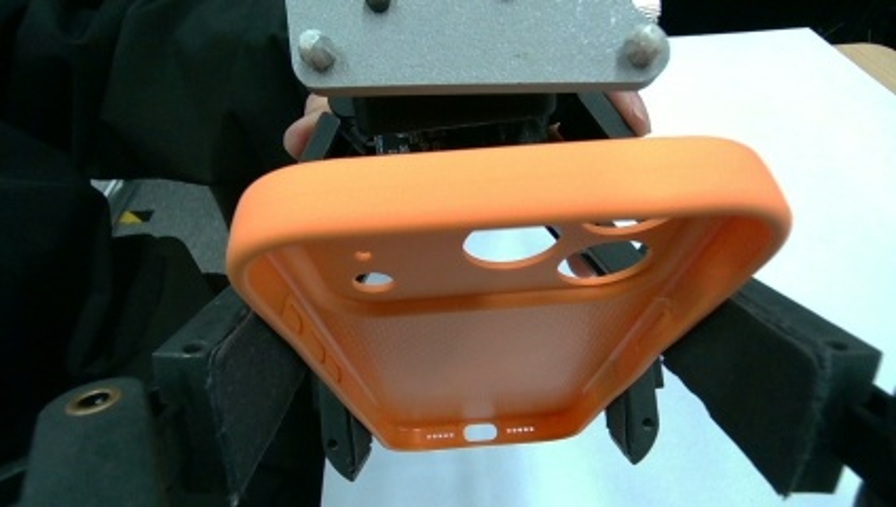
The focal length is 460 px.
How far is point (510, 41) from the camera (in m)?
0.073
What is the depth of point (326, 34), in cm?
7.5
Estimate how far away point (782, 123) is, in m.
0.407
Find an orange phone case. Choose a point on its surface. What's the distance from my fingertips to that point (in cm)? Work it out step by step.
Where the fingertips would meet: at (483, 279), depth: about 11.2 cm
Orange phone case: at (461, 347), depth: about 9.4 cm
Forward = object depth - fingertip depth = 9.4 - 11.2 = -1.8 cm
Right of the fingertips: about -0.6 cm
Down from the fingertips: about 1.3 cm
Distance = sqrt(forward^2 + right^2 + down^2) = sqrt((-1.8)^2 + (-0.6)^2 + 1.3^2) = 2.3 cm
